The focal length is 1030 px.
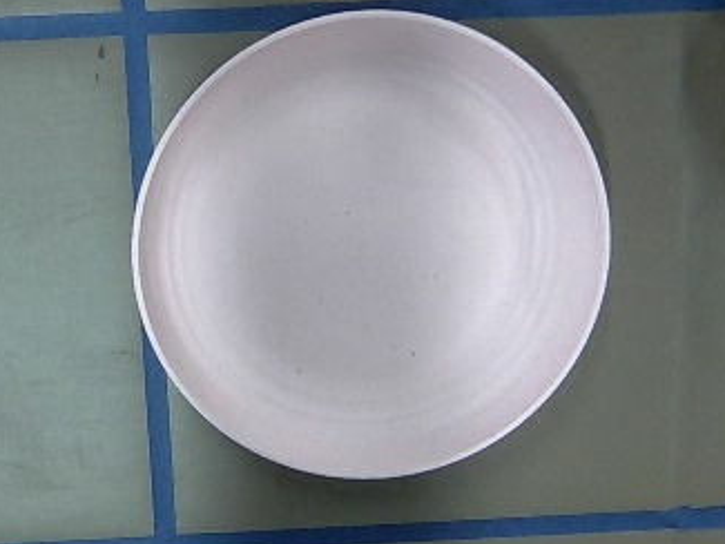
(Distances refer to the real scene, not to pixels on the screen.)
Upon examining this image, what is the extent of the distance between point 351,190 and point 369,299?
0.05 m

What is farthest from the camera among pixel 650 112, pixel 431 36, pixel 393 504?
pixel 393 504

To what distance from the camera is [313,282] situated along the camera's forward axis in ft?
1.50

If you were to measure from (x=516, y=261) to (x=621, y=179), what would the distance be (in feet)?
0.19

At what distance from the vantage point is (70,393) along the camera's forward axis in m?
0.46

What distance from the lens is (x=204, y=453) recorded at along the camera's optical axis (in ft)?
1.56

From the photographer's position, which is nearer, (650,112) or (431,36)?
(431,36)

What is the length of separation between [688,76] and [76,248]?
0.28m

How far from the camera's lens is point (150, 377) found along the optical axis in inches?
18.22

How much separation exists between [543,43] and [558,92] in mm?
22

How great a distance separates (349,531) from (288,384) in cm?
8.2

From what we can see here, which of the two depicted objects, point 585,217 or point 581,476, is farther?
point 581,476

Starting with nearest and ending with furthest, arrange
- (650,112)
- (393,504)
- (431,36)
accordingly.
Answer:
(431,36)
(650,112)
(393,504)

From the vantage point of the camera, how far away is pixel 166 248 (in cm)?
43.6

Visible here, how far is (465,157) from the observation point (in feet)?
1.49

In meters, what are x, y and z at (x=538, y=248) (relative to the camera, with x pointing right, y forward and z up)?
(0.076, 0.463, 0.010)

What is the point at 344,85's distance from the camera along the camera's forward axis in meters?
0.44

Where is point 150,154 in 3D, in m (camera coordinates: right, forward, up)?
(-0.092, 0.439, 0.051)

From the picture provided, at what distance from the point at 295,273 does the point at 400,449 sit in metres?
0.09

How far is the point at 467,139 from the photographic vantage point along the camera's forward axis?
1.478 feet

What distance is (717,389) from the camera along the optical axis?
1.635 ft

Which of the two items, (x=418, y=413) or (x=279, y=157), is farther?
(x=418, y=413)

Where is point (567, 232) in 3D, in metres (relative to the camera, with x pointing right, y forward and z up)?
(0.087, 0.453, 0.017)
